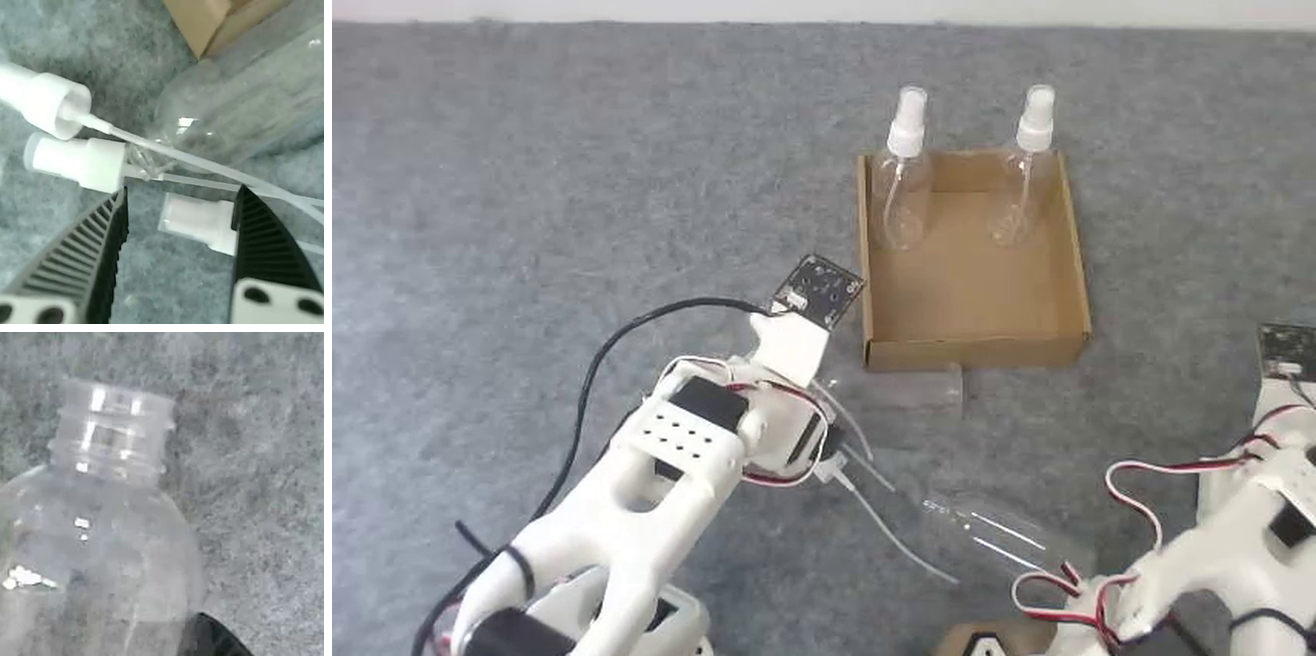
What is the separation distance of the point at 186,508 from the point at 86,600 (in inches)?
1.19

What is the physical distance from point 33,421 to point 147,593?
0.040 metres

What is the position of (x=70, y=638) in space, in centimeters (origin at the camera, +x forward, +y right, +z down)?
(13.2, -1.7, 2.8)

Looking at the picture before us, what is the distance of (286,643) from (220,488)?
0.040 m

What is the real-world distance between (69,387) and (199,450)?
3.0 cm

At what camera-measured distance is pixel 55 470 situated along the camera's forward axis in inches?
5.22

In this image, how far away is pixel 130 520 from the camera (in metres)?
0.133

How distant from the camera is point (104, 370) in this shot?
5.34 inches

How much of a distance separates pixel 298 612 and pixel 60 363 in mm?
76

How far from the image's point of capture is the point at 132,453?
13.3 cm

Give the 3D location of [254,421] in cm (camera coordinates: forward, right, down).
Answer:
(14.8, 1.8, -1.5)

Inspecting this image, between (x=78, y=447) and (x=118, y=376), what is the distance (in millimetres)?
16

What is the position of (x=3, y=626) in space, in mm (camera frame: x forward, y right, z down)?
(128, -30, 25)

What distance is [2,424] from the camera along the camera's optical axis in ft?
0.431

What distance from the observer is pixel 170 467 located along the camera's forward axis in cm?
14.4

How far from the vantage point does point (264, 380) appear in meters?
0.147

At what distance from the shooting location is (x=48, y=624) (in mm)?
130

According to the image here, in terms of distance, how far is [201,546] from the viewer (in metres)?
0.150
